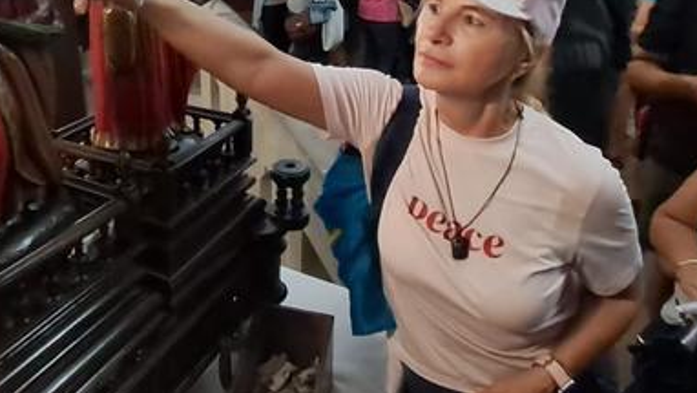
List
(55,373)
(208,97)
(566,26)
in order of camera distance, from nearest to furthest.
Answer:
(55,373), (566,26), (208,97)

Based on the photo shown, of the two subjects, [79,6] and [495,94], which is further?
[79,6]

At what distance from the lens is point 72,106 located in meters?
2.72

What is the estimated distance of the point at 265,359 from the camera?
5.47ft

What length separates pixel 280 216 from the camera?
1910 millimetres

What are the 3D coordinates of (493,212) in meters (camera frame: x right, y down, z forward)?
(0.25, 0.02, 1.26)

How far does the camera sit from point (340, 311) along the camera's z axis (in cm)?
209

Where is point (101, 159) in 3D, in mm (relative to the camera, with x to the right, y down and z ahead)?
(-646, -93, 1618)

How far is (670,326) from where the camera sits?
1.83m

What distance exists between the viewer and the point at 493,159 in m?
1.25

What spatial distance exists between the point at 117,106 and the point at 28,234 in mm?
564

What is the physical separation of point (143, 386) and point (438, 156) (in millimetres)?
797

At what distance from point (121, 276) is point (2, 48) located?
560 millimetres

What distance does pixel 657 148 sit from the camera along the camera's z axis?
266 centimetres

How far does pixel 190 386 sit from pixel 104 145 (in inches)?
26.4

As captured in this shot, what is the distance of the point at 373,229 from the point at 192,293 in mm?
475

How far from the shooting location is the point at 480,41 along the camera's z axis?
3.68ft

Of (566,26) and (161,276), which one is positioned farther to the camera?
(566,26)

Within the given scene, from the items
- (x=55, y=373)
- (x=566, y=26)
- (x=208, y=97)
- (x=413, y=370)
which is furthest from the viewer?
(x=208, y=97)

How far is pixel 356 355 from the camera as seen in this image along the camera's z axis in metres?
1.87

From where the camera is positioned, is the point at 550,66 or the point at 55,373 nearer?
the point at 55,373

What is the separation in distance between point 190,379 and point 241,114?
717 millimetres

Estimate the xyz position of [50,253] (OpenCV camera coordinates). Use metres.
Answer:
(-0.56, 0.11, 1.18)
